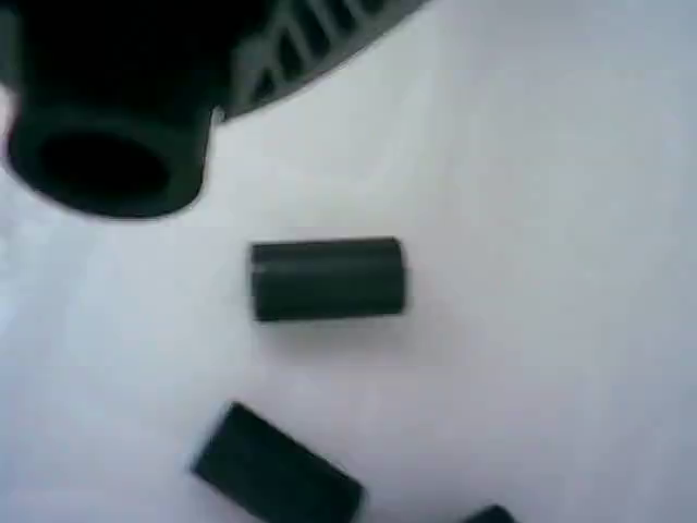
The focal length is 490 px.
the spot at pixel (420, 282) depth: 261 mm.
